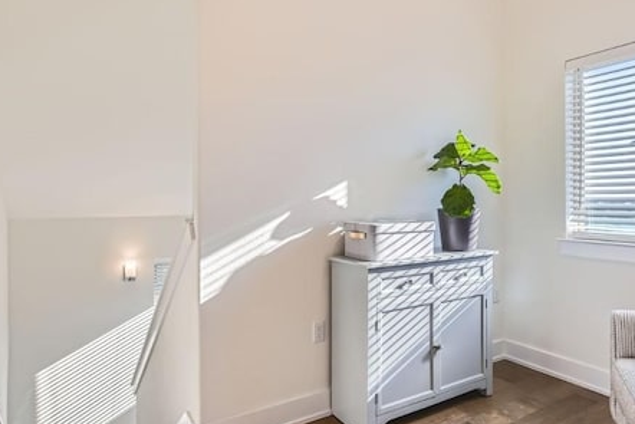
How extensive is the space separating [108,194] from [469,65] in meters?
3.13

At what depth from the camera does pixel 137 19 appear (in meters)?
2.98

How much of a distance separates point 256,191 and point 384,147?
0.82m

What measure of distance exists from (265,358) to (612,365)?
1.60 metres

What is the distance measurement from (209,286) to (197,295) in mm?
67

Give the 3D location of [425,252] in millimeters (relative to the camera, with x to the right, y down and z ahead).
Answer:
(571, 210, 2354)

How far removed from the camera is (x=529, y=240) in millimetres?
2953

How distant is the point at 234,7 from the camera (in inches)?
86.3

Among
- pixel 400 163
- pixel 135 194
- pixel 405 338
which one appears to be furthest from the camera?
pixel 135 194

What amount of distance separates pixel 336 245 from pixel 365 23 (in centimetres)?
125

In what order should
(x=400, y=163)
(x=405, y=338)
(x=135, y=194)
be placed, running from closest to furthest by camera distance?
(x=405, y=338) → (x=400, y=163) → (x=135, y=194)

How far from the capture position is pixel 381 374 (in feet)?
7.18

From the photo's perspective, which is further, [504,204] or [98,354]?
[98,354]

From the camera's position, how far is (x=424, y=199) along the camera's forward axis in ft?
9.17

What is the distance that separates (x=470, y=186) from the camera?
2993 millimetres

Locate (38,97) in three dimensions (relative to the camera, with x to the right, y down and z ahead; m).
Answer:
(-1.78, -0.75, 3.20)

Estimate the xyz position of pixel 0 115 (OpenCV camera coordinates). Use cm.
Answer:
(-204, -63, 325)

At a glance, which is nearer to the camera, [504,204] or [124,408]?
[504,204]

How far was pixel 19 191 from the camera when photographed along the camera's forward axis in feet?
12.9

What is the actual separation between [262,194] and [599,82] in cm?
209

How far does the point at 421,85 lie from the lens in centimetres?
276

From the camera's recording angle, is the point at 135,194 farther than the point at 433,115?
Yes

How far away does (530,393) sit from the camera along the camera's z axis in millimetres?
2563
